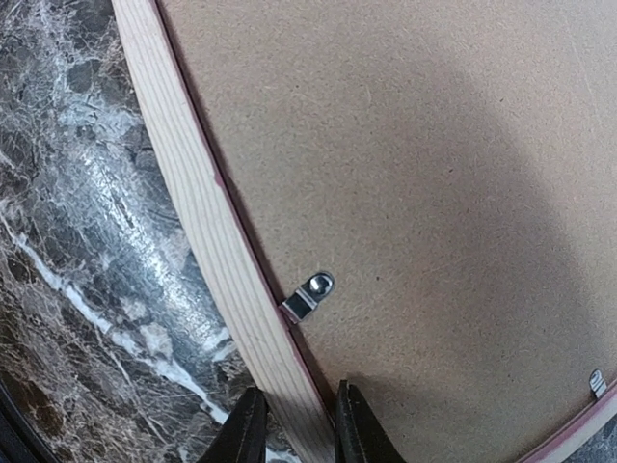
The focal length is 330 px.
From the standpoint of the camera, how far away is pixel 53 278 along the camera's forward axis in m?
0.105

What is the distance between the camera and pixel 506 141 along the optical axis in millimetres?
101

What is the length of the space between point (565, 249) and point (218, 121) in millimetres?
139

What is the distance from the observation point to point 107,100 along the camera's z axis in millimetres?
106

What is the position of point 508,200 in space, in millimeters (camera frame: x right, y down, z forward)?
(74, -11, 101)

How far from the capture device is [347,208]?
10.1cm

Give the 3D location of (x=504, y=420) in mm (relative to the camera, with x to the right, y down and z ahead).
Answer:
(83, 76, 102)

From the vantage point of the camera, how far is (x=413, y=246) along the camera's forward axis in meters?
0.101

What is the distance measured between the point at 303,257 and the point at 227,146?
4.3 cm

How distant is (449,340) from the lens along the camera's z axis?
10.1 centimetres

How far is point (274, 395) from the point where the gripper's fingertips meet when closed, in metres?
0.011

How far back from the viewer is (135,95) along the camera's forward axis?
10.6cm

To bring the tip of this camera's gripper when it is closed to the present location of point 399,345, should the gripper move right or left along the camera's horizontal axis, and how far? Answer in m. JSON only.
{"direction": "right", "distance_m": 0.032}

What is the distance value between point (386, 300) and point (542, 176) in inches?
3.07

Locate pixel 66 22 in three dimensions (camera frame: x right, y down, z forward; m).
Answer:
(-0.108, -0.097, 0.105)

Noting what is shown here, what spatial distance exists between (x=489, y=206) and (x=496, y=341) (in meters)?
0.049

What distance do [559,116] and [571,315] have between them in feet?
0.271

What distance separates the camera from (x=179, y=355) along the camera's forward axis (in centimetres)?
10.6

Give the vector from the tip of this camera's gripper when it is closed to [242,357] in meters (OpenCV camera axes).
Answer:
(-0.020, -0.009, 0.013)

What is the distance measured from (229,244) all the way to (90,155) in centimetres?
6.7

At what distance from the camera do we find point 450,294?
10.1 centimetres

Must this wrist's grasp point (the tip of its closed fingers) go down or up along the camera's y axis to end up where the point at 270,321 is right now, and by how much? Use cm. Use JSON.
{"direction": "up", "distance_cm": 2.4}
